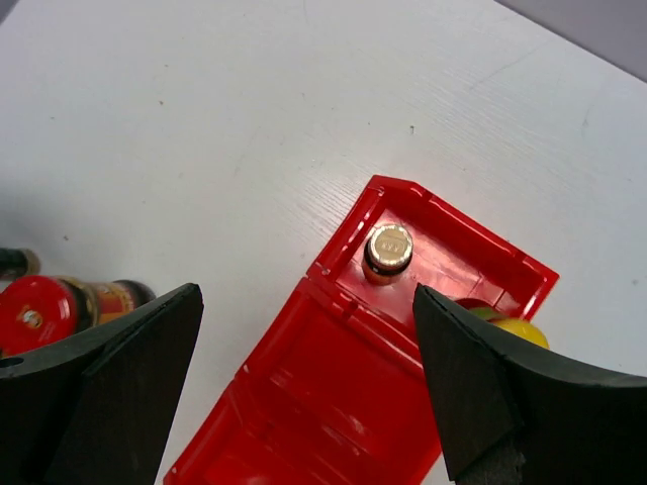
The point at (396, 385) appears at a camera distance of 39.0 centimetres.
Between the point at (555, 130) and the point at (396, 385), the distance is 30.5 centimetres.
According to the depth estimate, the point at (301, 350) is 40.6 centimetres from the camera.
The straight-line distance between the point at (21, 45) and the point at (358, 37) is 41.6 centimetres.
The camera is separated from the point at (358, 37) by 43.6 centimetres.
